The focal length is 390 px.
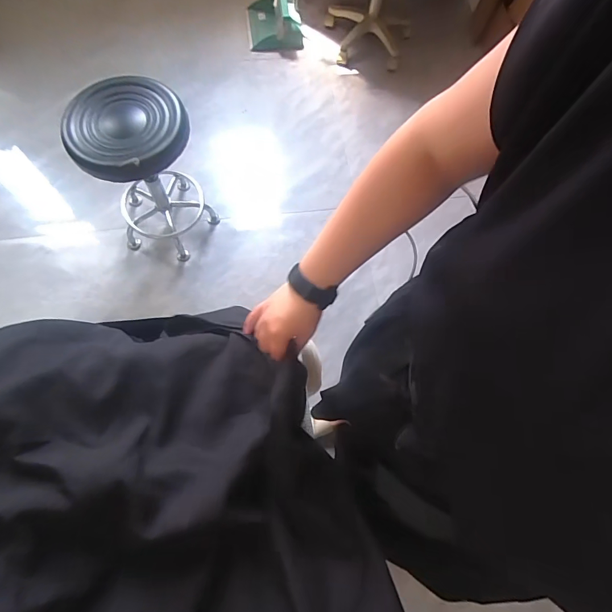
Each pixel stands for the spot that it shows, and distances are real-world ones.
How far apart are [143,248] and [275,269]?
1.707ft

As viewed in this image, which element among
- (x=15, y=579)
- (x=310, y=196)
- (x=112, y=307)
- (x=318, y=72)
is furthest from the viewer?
(x=318, y=72)

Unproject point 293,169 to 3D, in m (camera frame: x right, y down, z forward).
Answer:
(-0.060, -0.637, 1.830)

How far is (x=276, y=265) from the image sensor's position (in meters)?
1.551

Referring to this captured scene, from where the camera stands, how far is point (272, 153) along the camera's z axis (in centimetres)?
180.2

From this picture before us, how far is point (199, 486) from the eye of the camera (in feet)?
1.639

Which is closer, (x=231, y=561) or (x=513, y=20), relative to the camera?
(x=231, y=561)

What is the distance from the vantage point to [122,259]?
1.545 meters

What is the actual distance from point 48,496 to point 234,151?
1.592 meters

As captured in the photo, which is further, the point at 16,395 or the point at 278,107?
the point at 278,107

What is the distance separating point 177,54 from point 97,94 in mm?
921

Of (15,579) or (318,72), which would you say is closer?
(15,579)

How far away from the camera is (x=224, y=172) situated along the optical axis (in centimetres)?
175.2

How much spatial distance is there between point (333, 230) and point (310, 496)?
334mm

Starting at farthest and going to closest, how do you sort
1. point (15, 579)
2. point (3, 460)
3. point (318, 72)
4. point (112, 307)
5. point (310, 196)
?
point (318, 72) > point (310, 196) > point (112, 307) > point (3, 460) > point (15, 579)

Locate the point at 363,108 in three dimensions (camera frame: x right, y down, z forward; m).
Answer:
(0.277, -0.958, 1.897)

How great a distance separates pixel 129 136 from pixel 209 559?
3.677 ft

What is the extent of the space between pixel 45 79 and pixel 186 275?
51.60 inches

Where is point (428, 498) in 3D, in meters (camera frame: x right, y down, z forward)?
(0.115, 0.180, 0.367)

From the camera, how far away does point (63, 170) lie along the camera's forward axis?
164.2cm

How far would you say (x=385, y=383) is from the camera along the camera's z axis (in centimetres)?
40.9

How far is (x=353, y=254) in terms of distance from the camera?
1.481ft

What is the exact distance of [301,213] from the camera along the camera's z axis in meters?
1.671
